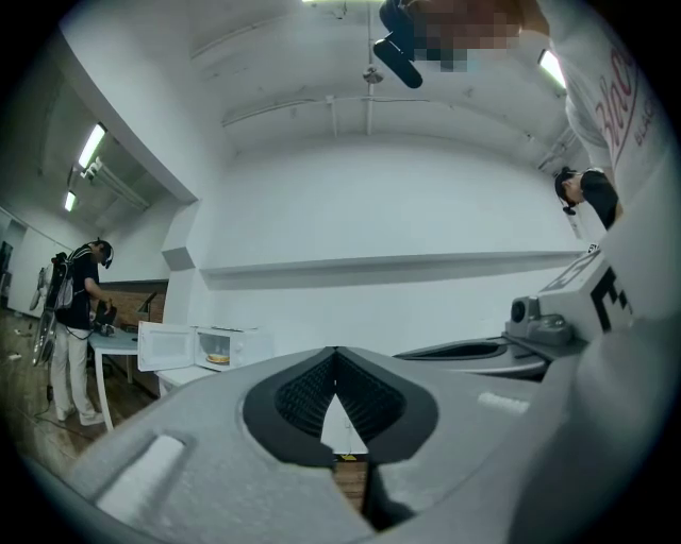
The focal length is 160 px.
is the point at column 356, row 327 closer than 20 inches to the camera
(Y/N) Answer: N
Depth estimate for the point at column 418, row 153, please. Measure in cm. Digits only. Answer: 143
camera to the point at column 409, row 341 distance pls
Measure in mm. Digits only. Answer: 1013
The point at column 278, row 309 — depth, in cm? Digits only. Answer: 117
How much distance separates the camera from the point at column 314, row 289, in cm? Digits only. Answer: 119
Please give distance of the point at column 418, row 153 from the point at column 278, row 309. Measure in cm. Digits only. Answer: 210
